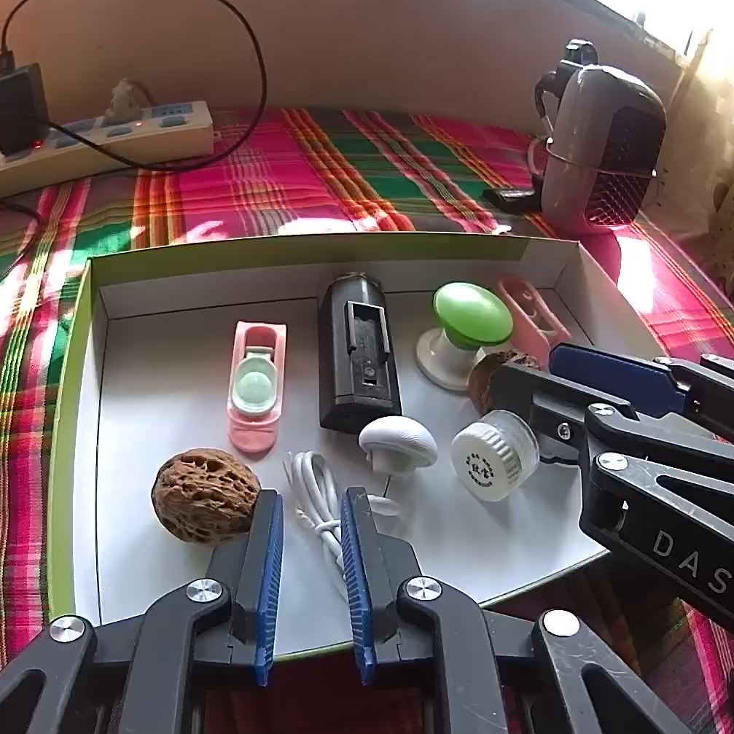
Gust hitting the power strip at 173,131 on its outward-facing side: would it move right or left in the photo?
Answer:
Right.
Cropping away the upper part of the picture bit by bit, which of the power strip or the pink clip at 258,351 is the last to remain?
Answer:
The pink clip.
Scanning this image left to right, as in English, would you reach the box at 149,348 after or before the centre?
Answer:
Before.
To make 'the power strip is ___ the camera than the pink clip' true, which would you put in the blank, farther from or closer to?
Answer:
Farther from.
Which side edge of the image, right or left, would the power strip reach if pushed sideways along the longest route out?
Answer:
Right.
